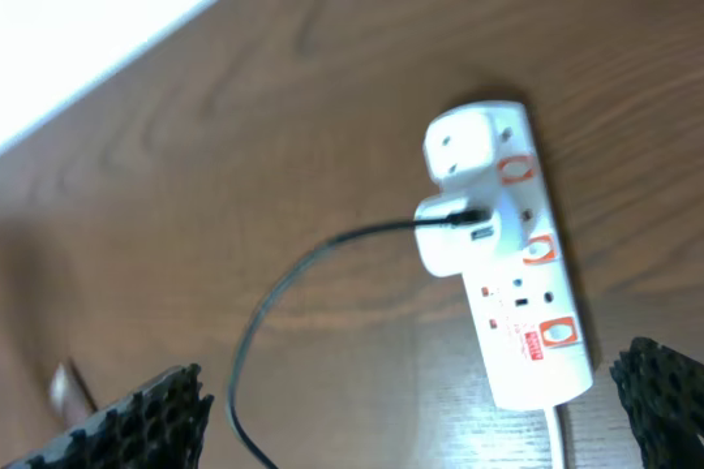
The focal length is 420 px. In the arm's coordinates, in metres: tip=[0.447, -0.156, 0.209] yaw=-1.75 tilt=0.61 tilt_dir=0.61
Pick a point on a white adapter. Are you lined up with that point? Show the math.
White adapter: at (503, 252)
Going straight down, the gripper lands at: (534, 284)
Error right in the image ~ -0.014 m
Error up in the image ~ 0.022 m
Image right, in the arm's axes = (cos(yaw), sin(yaw)) = (cos(-1.75), sin(-1.75)) = (-0.178, -0.984)
Image up, in the arm's axes = (-sin(yaw), cos(yaw)) = (0.984, -0.178)
Move = error right * image right + error up * image up = -0.014 * (-0.178, -0.984) + 0.022 * (0.984, -0.178) = (0.024, 0.010) m
Target = tip + move = (0.447, -0.156) + (0.024, 0.010) = (0.471, -0.146) m
Distance to move = sqrt(0.024**2 + 0.010**2) = 0.026 m
Lined up (within 0.02 m)? 0.026 >= 0.02, so no
